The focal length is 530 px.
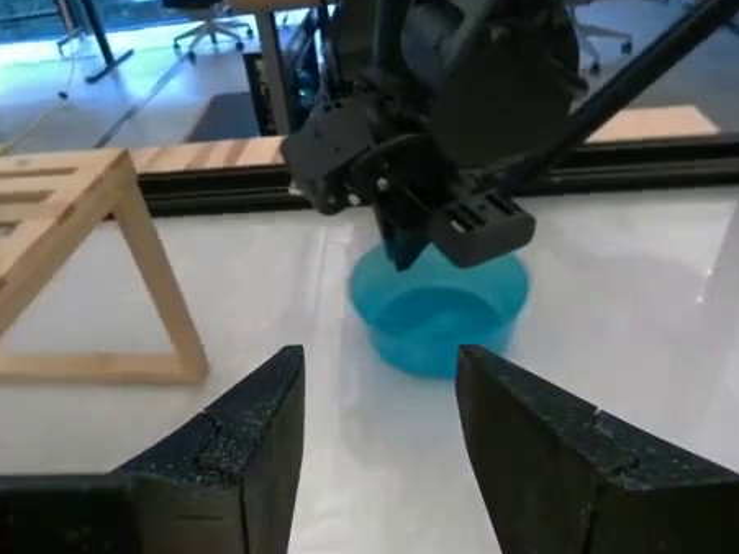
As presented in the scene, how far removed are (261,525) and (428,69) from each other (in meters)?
0.21

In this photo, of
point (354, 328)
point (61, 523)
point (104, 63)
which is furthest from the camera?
point (104, 63)

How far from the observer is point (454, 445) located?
0.34 m

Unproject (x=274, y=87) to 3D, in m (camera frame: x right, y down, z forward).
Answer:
(-0.301, -0.593, 1.642)

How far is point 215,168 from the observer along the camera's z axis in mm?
613

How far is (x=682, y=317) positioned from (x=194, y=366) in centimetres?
36.8

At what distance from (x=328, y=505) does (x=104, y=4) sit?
4096 millimetres

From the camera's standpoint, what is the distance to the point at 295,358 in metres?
0.10

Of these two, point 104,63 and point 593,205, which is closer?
point 593,205

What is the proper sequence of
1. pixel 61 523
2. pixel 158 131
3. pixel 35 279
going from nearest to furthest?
1. pixel 61 523
2. pixel 35 279
3. pixel 158 131

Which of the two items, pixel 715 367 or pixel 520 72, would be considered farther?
pixel 715 367

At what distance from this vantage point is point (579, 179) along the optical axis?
0.57m

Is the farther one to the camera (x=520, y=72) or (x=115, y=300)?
(x=115, y=300)

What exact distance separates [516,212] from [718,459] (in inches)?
7.49

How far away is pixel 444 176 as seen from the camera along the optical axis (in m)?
0.31

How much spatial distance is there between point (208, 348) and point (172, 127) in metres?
2.48

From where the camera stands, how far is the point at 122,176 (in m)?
0.27

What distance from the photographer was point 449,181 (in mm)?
309

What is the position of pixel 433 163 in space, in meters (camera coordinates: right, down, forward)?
(0.035, -0.064, 0.299)

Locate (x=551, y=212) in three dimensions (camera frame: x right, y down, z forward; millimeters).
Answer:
(183, -66, 551)

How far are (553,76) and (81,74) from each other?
4057mm

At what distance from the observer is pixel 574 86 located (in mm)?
223

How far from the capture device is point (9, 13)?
3465mm
